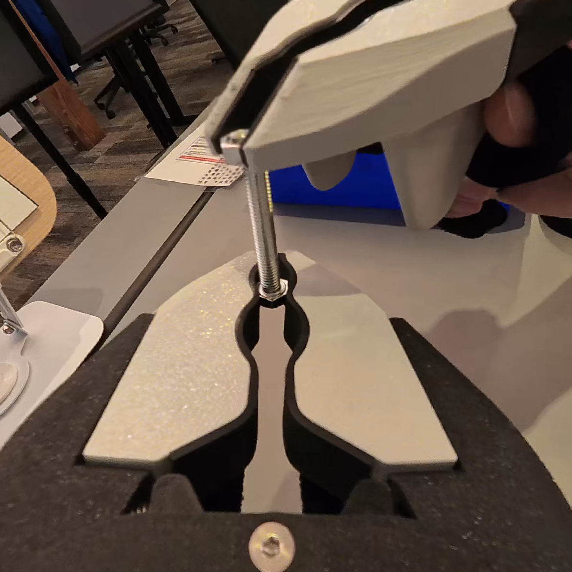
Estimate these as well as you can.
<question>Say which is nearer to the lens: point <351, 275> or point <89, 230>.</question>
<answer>point <351, 275></answer>
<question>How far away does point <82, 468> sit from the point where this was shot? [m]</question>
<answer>around 0.062 m</answer>
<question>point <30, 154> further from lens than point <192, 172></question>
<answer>yep</answer>
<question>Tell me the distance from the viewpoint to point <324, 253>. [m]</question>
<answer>around 0.409 m</answer>
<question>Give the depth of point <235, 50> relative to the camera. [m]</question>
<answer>around 1.064 m</answer>
